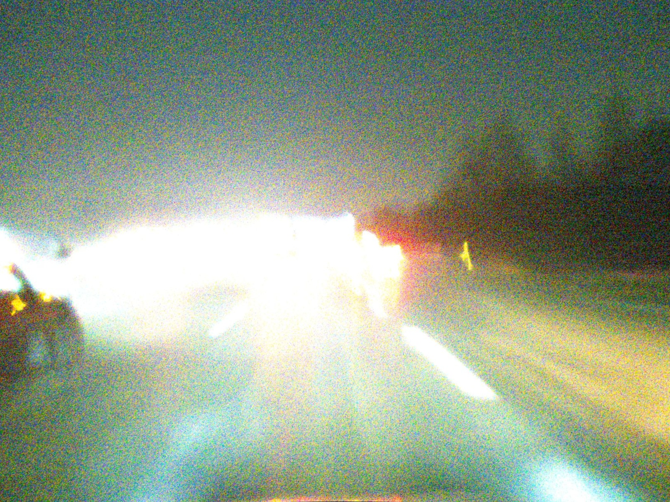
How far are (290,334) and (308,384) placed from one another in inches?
177

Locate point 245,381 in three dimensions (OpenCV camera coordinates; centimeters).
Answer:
(-106, 148, 802)

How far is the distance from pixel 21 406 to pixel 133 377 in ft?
5.12

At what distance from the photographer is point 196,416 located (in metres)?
6.30

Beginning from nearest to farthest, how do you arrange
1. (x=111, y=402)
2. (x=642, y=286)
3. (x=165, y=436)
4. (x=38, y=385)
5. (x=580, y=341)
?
(x=165, y=436) → (x=111, y=402) → (x=38, y=385) → (x=580, y=341) → (x=642, y=286)

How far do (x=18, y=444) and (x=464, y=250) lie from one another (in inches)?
2244

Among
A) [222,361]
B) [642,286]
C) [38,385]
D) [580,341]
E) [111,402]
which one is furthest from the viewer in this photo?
[642,286]

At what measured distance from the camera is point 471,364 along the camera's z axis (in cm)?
910

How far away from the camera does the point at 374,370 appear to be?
342 inches

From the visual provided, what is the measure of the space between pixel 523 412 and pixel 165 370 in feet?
14.7

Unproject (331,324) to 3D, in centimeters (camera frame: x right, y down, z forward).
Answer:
(-7, 146, 1411)

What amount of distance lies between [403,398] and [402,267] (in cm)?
3534

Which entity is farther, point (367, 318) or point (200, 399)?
point (367, 318)

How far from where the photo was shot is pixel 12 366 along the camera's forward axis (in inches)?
267

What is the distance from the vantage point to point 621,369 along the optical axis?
9.09 metres

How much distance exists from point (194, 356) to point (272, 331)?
3022mm

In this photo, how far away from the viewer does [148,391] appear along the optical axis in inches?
289

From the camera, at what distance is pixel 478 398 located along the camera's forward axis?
23.8ft

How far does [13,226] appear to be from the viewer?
16094 millimetres

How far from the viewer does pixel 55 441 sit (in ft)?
18.0

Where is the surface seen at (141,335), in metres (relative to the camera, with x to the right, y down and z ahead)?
(-3.44, 1.44, 12.08)

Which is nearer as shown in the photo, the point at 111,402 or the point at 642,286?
the point at 111,402

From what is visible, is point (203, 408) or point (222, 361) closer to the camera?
point (203, 408)
